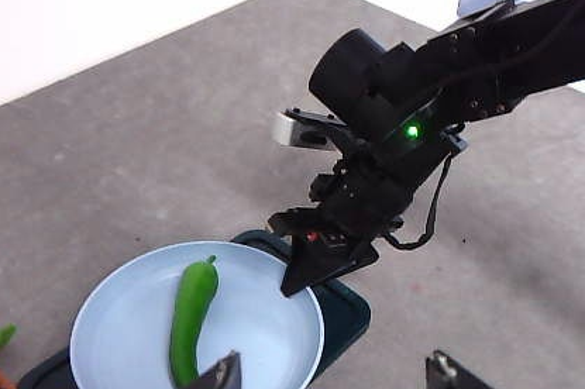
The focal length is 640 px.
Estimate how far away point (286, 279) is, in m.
0.553
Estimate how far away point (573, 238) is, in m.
0.671
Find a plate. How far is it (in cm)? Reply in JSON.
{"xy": [123, 322], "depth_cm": 54.5}
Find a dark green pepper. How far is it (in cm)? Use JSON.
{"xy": [199, 285], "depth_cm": 55.4}
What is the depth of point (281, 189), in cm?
68.9
